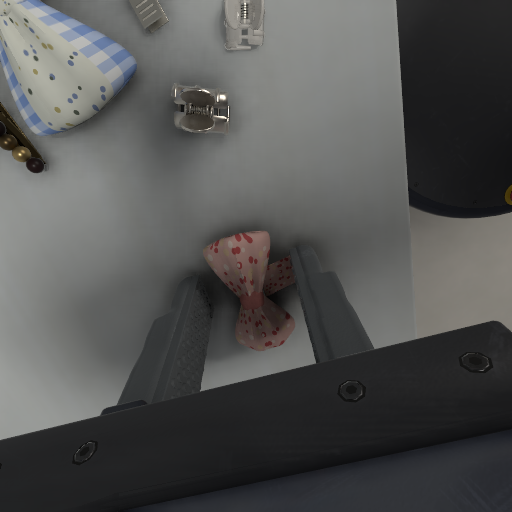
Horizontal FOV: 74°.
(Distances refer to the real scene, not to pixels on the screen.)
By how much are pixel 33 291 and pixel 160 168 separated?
0.088 m

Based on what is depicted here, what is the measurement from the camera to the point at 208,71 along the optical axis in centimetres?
12.4

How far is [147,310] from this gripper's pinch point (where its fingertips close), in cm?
5.4

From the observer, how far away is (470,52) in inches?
22.16

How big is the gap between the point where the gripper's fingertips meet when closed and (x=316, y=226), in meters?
0.039

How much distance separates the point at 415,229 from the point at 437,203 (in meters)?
0.311

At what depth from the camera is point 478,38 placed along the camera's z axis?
555mm

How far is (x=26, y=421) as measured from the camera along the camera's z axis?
0.196 metres

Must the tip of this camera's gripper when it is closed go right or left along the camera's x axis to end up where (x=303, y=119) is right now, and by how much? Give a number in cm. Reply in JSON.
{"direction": "right", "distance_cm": 2.1}

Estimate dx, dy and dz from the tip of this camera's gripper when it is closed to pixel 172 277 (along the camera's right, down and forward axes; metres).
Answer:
(-0.037, -0.001, 0.003)

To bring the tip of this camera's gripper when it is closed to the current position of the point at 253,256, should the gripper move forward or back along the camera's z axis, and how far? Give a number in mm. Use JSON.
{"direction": "back", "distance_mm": 22}

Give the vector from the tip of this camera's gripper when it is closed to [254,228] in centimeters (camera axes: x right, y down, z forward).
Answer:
(0.2, -2.3, -0.6)

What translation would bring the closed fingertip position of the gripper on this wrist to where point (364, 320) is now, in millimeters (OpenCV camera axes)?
(58, 22, 16)

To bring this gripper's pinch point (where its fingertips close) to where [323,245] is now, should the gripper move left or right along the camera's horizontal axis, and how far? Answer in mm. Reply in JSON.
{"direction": "right", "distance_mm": 34}

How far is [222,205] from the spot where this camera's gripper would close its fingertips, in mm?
36

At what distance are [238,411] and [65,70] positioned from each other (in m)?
0.108

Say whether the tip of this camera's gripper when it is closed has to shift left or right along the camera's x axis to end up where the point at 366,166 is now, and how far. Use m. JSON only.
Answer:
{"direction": "right", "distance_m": 0.049}

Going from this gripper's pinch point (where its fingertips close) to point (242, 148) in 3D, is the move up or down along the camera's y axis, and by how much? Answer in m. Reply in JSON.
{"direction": "up", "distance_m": 0.054}

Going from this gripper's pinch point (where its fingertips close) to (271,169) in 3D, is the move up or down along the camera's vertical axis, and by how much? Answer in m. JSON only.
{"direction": "up", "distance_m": 0.047}

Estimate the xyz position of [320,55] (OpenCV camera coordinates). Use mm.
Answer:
(24, -73, 123)
